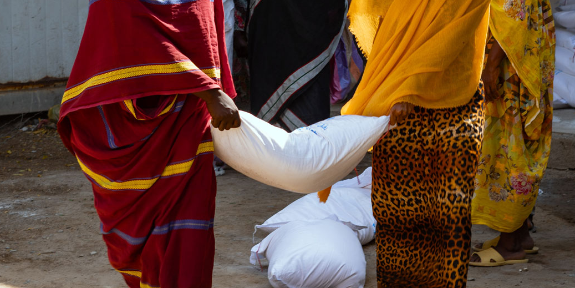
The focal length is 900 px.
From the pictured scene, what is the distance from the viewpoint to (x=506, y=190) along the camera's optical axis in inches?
174

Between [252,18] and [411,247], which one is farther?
[252,18]

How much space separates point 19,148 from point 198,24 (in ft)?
15.5

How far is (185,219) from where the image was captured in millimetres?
3173

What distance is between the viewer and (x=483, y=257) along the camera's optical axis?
4501 mm

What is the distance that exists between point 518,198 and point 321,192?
4.56 ft

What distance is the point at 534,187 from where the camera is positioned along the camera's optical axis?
4.41 metres

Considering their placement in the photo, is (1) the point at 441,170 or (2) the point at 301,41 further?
(2) the point at 301,41

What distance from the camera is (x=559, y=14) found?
763cm

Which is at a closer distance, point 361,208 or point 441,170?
point 441,170

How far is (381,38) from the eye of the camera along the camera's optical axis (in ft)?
11.0

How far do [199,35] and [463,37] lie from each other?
935 millimetres

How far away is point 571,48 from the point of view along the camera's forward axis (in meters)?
7.00

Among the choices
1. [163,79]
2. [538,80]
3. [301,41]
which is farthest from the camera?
[301,41]

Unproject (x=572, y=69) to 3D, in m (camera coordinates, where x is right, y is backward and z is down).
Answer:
(2.24, -7.04, -0.58)

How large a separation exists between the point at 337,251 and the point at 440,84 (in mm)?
1186

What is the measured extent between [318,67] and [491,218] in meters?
1.92

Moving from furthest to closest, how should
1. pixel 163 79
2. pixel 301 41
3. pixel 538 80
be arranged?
1. pixel 301 41
2. pixel 538 80
3. pixel 163 79

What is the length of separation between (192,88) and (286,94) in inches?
117

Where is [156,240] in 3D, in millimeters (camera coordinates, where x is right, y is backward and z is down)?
(-459, -3186, 336)

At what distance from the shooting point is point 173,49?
307 cm

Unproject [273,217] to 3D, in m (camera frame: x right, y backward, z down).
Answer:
(-0.07, -4.61, 0.37)

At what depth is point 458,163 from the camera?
10.6 ft
